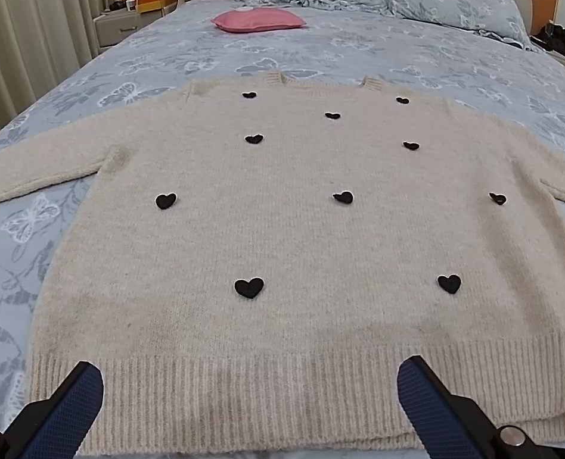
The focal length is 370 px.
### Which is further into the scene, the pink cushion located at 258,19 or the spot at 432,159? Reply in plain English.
Of the pink cushion located at 258,19 and the spot at 432,159, the more remote from the camera is the pink cushion located at 258,19.

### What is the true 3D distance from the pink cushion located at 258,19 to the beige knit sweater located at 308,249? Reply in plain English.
The vector from the pink cushion located at 258,19 to the beige knit sweater located at 308,249 has a length of 83.2 centimeters.

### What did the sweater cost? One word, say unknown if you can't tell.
Unknown

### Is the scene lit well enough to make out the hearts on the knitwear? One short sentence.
Yes, the light is good enough to see the dark hearts clearly.

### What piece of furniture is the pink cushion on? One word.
Bed

